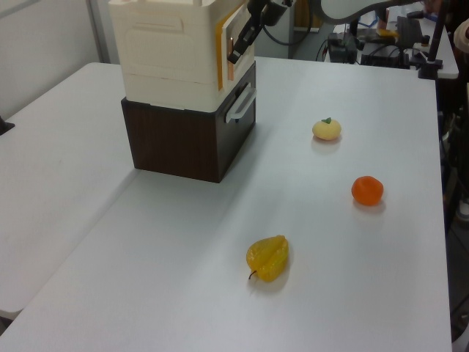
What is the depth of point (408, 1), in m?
0.781
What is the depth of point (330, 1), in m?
0.780
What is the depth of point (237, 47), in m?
0.982
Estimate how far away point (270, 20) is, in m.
0.927
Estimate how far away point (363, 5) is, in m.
0.784
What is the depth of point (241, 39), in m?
0.938
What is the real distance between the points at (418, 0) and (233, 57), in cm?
40.5
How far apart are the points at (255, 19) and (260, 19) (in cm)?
1.1
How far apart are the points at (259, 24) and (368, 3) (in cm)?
23.8
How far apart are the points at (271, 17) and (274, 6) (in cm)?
2.2
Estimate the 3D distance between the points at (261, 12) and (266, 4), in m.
0.017
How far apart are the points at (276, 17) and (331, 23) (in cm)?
14.1
